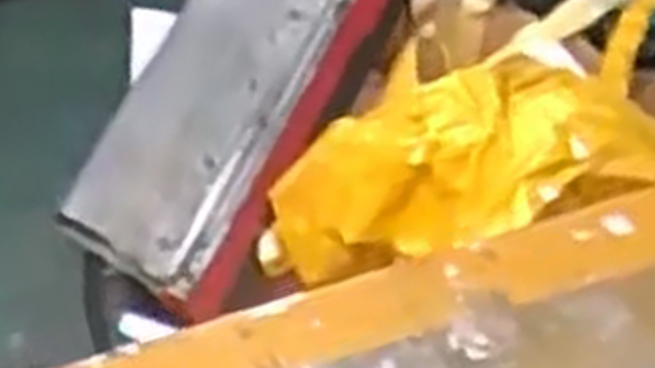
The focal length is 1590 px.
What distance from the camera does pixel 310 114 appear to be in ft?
3.642

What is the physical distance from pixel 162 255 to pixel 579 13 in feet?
1.250

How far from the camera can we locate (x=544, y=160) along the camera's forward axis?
36.30 inches

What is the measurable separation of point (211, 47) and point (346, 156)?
128mm

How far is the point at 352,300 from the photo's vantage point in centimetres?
59.1

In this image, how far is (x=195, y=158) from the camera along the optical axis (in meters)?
1.012

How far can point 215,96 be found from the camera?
1032 mm

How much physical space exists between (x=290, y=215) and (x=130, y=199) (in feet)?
0.342

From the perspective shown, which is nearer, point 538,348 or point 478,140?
point 538,348

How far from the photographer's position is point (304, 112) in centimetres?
110.6

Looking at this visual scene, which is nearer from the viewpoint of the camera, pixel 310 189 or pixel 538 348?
pixel 538 348

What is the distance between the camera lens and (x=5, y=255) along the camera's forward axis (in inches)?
68.11

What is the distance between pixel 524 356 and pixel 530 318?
1.7 cm

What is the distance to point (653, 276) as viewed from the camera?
0.619 m

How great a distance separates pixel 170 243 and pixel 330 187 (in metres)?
0.106

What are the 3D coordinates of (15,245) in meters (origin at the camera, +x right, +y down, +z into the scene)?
(-0.344, 0.068, 1.736)

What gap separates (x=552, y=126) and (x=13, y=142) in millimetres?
993

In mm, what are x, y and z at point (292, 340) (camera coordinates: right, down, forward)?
(-13, 57, 581)

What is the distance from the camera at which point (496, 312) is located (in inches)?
23.62

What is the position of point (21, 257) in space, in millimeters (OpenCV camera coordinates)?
(-335, 81, 1724)
